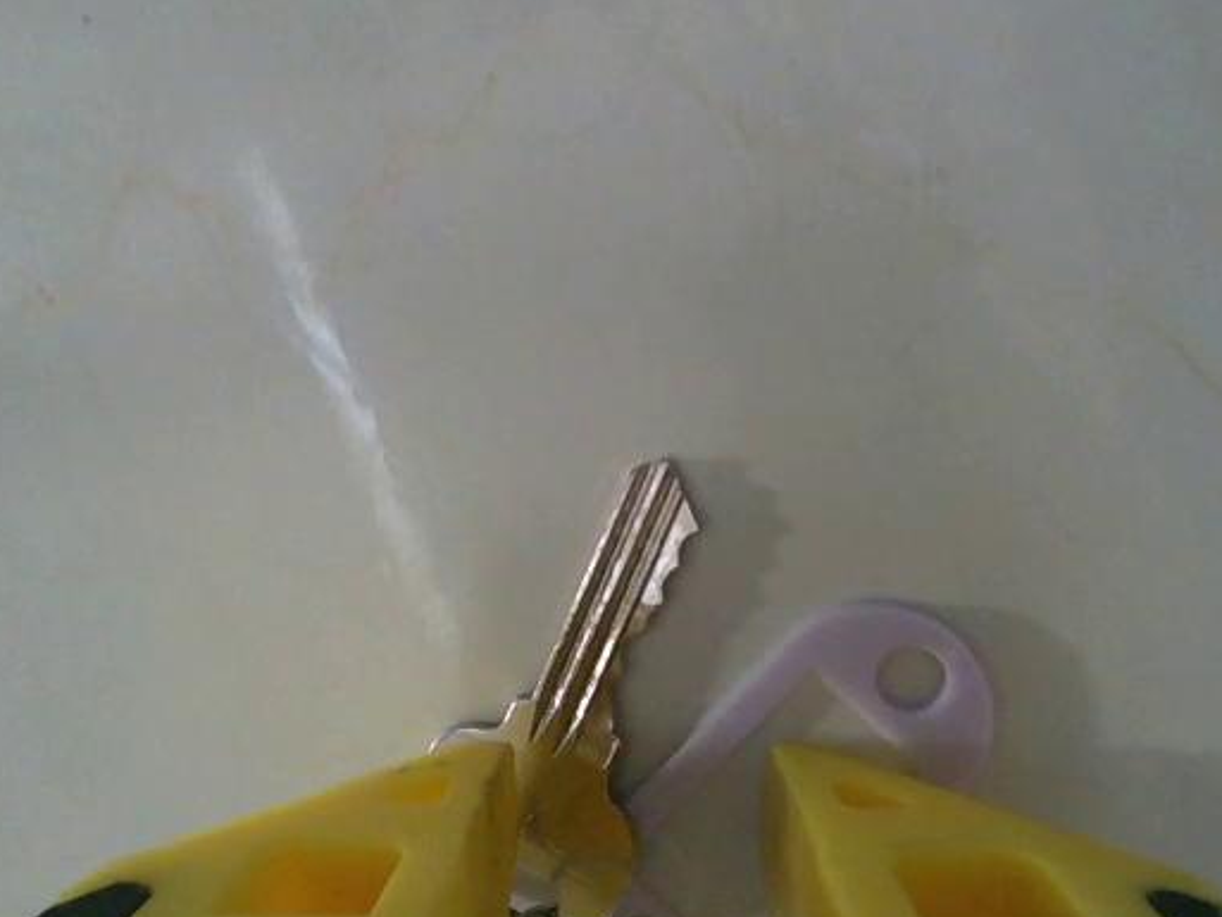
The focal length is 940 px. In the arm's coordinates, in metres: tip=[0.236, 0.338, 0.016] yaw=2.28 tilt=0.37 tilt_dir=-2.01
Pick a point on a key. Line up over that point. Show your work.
Key: at (627, 572)
Spot straight below the gripper: (644, 773)
Offset right in the picture ≈ -0.002 m
Offset up in the picture ≈ 0.021 m
Picture right, in the arm's axes = (cos(yaw), sin(yaw)) = (cos(2.28), sin(2.28)) = (-0.651, 0.759)
Picture up, in the arm's axes = (-sin(yaw), cos(yaw)) = (-0.759, -0.651)
Move = offset right · picture right + offset up · picture up = -0.002 · (-0.651, 0.759) + 0.021 · (-0.759, -0.651) = (-0.015, -0.015) m
Goal = tip + move = (0.236, 0.338) + (-0.015, -0.015) = (0.221, 0.323) m
Length of the move = √((-0.015)² + (-0.015)²) = 0.021 m
Lined up before moving (within 0.02 m)? 0.021 ≥ 0.02, so no
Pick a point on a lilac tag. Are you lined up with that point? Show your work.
Lilac tag: at (882, 694)
Spot straight below the gripper: (644, 773)
Offset right in the picture ≈ 0.023 m
Offset up in the picture ≈ 0.010 m
Picture right, in the arm's axes = (cos(yaw), sin(yaw)) = (cos(2.28), sin(2.28)) = (-0.651, 0.759)
Picture up, in the arm's axes = (-sin(yaw), cos(yaw)) = (-0.759, -0.651)
Move = offset right · picture right + offset up · picture up = 0.023 · (-0.651, 0.759) + 0.010 · (-0.759, -0.651) = (-0.023, 0.011) m
Goal = tip + move = (0.236, 0.338) + (-0.023, 0.011) = (0.213, 0.349) m
Length of the move = √((-0.023)² + 0.011²) = 0.025 m
Lined up (within 0.02 m)? 0.025 ≥ 0.02, so no
